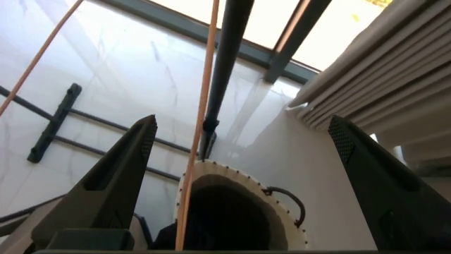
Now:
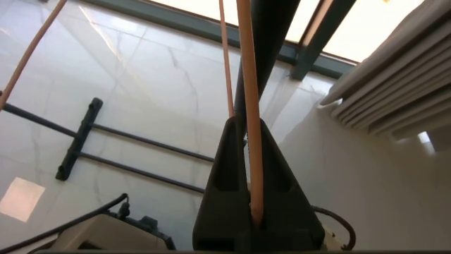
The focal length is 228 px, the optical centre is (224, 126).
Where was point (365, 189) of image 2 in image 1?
[322, 184]
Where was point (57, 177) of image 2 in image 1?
[29, 159]
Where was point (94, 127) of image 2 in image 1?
[72, 112]
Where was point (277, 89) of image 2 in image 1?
[252, 89]
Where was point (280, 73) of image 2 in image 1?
[255, 75]
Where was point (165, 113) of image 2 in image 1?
[145, 104]
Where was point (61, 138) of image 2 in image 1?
[36, 120]
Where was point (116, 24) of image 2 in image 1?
[101, 13]
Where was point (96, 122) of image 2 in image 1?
[73, 107]
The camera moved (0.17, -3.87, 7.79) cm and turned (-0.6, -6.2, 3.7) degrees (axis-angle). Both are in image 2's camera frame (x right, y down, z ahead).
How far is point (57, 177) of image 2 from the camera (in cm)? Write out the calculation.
Same point in image 1: (29, 159)
Lens distortion: too large to triangulate
Depth ≈ 95.2 cm
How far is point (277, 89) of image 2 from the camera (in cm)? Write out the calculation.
Same point in image 1: (252, 89)
Lens distortion: small
Corrected for the turn = (252, 89) rotated by (0.6, 6.2, -3.7) degrees = (275, 83)
Parallax in y = 83 - 89 = -6 px, too small to triangulate
Depth ≈ 106.1 cm
